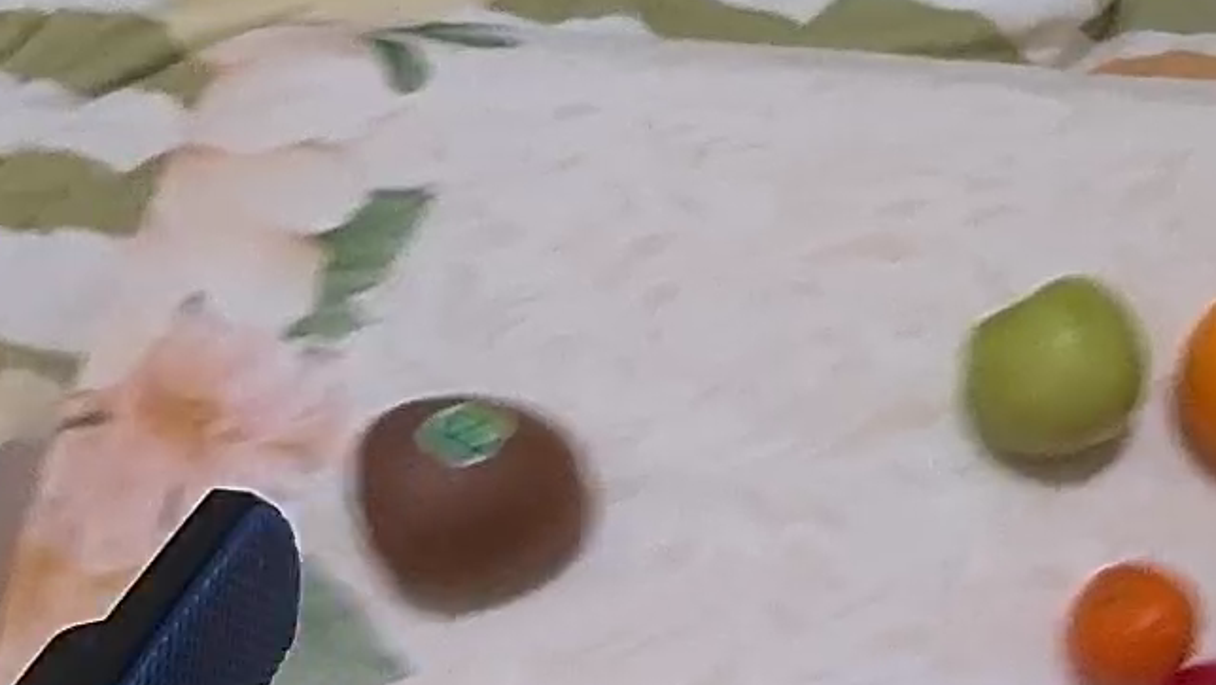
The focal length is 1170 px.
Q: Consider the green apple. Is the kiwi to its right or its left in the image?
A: Left.
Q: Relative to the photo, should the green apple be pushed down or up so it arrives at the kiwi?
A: Down.
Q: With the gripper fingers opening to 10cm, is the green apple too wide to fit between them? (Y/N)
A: N.
